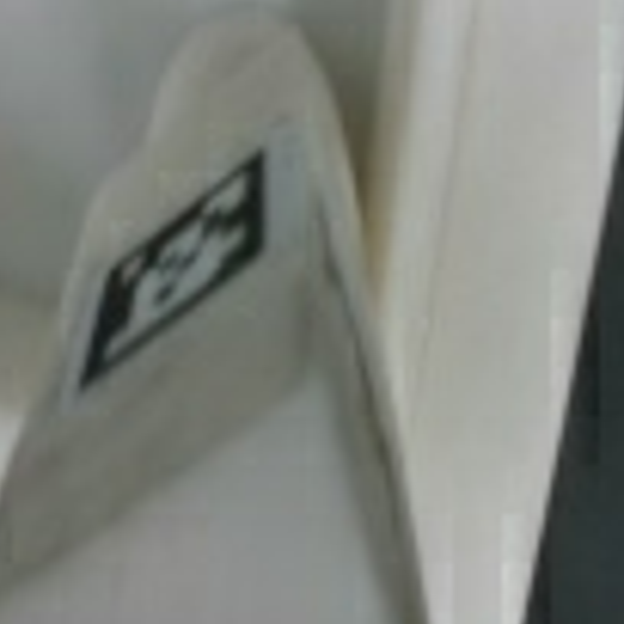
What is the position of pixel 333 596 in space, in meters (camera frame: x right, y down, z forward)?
(0.001, 0.011, 0.071)

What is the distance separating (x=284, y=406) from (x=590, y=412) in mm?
116

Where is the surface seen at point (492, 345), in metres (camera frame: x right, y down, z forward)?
(0.024, 0.002, 0.135)

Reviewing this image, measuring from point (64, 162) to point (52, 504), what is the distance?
3.20 inches

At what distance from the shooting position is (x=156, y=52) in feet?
0.493

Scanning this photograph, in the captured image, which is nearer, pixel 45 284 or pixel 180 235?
pixel 180 235

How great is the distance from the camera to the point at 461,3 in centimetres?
12.5

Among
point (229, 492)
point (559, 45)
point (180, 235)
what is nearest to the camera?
point (229, 492)

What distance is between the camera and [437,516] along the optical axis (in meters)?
0.141

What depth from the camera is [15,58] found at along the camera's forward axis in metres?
0.149

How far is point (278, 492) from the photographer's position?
69mm

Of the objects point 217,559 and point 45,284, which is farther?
point 45,284

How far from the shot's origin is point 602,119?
12.9cm

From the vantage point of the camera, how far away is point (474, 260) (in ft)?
0.434

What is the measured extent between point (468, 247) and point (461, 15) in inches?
0.71

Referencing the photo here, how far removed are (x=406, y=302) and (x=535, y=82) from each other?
0.077 feet

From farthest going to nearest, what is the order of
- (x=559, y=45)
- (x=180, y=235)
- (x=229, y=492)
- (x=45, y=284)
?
(x=45, y=284)
(x=559, y=45)
(x=180, y=235)
(x=229, y=492)

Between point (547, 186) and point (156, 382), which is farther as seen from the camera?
point (547, 186)

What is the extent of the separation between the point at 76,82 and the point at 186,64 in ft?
0.060

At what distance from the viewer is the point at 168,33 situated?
150mm

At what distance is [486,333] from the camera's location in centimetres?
13.5

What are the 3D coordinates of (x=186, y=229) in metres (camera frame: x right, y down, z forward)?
(-0.014, -0.005, 0.104)
